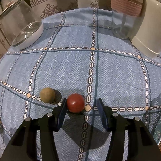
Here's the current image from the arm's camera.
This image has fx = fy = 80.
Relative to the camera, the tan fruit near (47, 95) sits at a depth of 4.5 in.
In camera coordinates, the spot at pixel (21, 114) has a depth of 4.7 in.
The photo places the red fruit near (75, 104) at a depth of 4.1 in.
